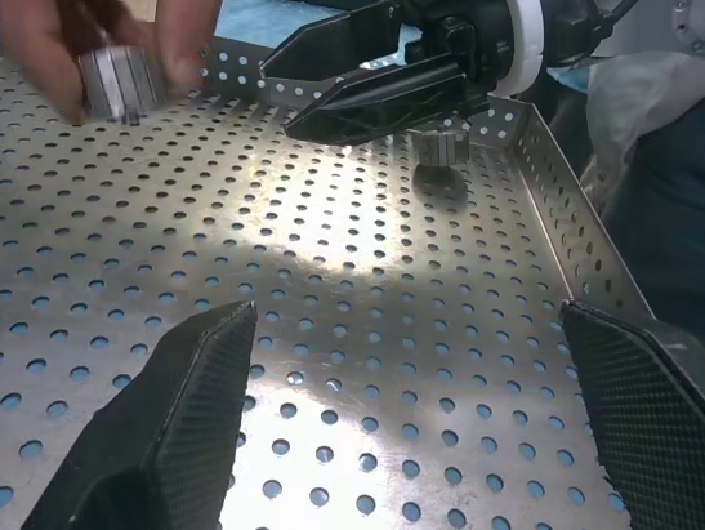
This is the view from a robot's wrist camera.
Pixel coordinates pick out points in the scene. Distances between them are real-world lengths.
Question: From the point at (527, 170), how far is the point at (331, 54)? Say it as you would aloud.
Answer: eighteen centimetres

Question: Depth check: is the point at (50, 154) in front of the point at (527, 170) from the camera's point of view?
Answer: yes

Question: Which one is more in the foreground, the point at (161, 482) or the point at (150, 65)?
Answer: the point at (161, 482)

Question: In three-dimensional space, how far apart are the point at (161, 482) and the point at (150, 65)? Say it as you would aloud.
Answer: sixteen centimetres

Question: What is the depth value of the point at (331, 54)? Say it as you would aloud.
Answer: twenty-eight centimetres

